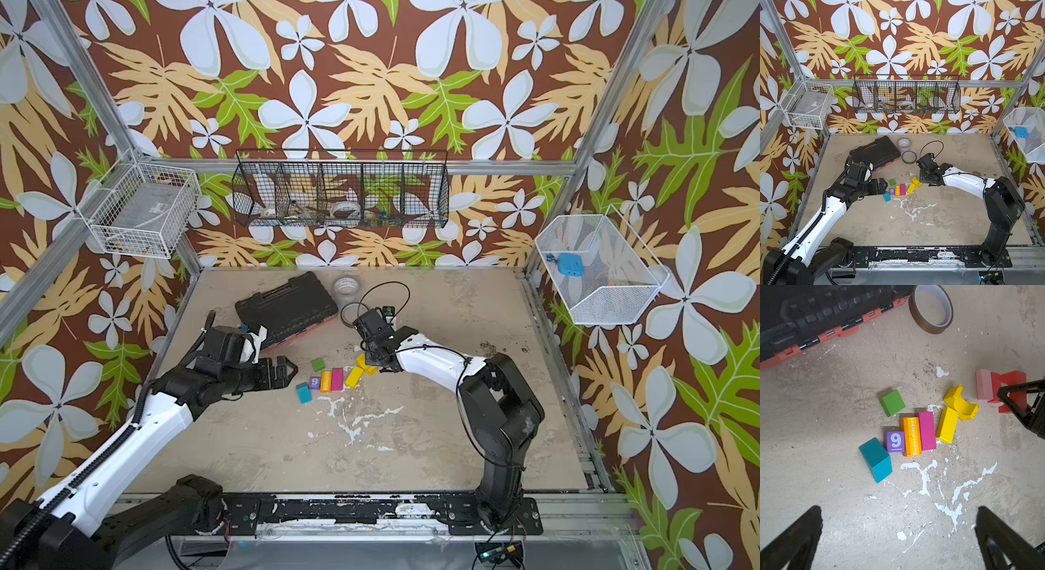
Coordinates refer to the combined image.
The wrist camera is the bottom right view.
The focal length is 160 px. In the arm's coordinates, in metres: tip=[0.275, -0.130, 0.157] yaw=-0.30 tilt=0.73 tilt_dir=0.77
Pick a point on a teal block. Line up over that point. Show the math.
Teal block: at (877, 459)
Where the gripper would land: (856, 480)
Gap right in the picture ≈ 0.023 m
Gap up in the picture ≈ 0.028 m
Picture right, in the arm's axes = (cos(yaw), sin(yaw)) = (cos(-0.30), sin(-0.30)) = (0.955, -0.296)
Picture up, in the arm's axes = (-sin(yaw), cos(yaw)) = (0.296, 0.955)
Move = gap right · picture right + gap up · picture up = 0.023 · (0.955, -0.296) + 0.028 · (0.296, 0.955) = (0.030, 0.020) m
New position = tip + move = (0.275, -0.130) + (0.030, 0.020) = (0.305, -0.110) m
Distance to move = √(0.030² + 0.020²) = 0.036 m
Lined up already (within 0.02 m)? 0.036 ≥ 0.02, so no
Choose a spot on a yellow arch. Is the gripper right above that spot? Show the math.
Yellow arch: at (961, 403)
Where the gripper would land: (856, 480)
Gap right in the picture ≈ 0.192 m
Gap up in the picture ≈ 0.123 m
Picture right, in the arm's axes = (cos(yaw), sin(yaw)) = (cos(-0.30), sin(-0.30)) = (0.955, -0.296)
Picture up, in the arm's axes = (-sin(yaw), cos(yaw)) = (0.296, 0.955)
Move = gap right · picture right + gap up · picture up = 0.192 · (0.955, -0.296) + 0.123 · (0.296, 0.955) = (0.220, 0.061) m
New position = tip + move = (0.275, -0.130) + (0.220, 0.061) = (0.495, -0.069) m
Distance to move = √(0.220² + 0.061²) = 0.228 m
Lined up (within 0.02 m)? 0.228 ≥ 0.02, so no
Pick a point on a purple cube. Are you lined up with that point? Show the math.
Purple cube: at (894, 442)
Where the gripper would land: (856, 480)
Gap right in the picture ≈ 0.052 m
Gap up in the picture ≈ 0.051 m
Picture right, in the arm's axes = (cos(yaw), sin(yaw)) = (cos(-0.30), sin(-0.30)) = (0.955, -0.296)
Picture up, in the arm's axes = (-sin(yaw), cos(yaw)) = (0.296, 0.955)
Move = gap right · picture right + gap up · picture up = 0.052 · (0.955, -0.296) + 0.051 · (0.296, 0.955) = (0.065, 0.033) m
New position = tip + move = (0.275, -0.130) + (0.065, 0.033) = (0.340, -0.097) m
Distance to move = √(0.065² + 0.033²) = 0.073 m
Lined up (within 0.02 m)? 0.073 ≥ 0.02, so no
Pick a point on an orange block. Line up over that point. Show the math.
Orange block: at (911, 436)
Where the gripper would land: (856, 480)
Gap right in the picture ≈ 0.081 m
Gap up in the picture ≈ 0.060 m
Picture right, in the arm's axes = (cos(yaw), sin(yaw)) = (cos(-0.30), sin(-0.30)) = (0.955, -0.296)
Picture up, in the arm's axes = (-sin(yaw), cos(yaw)) = (0.296, 0.955)
Move = gap right · picture right + gap up · picture up = 0.081 · (0.955, -0.296) + 0.060 · (0.296, 0.955) = (0.095, 0.033) m
New position = tip + move = (0.275, -0.130) + (0.095, 0.033) = (0.370, -0.097) m
Distance to move = √(0.095² + 0.033²) = 0.101 m
Lined up already (within 0.02 m)? 0.101 ≥ 0.02, so no
